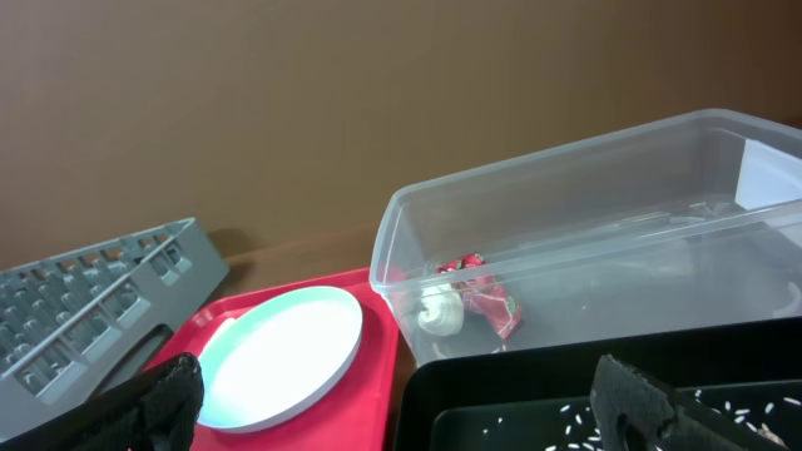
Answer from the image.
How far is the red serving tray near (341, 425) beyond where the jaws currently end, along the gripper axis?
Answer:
15.0 cm
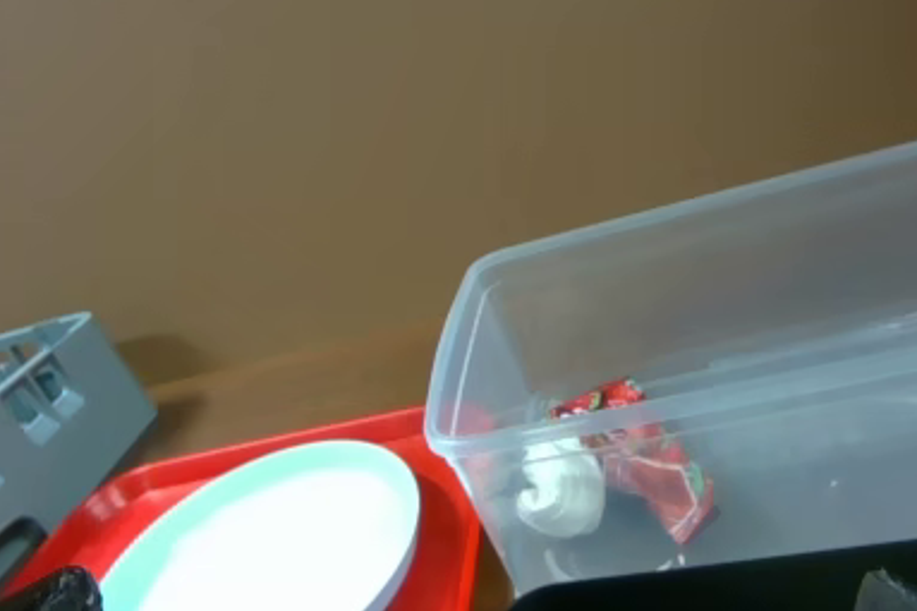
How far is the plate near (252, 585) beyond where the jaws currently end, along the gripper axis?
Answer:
24.0 cm
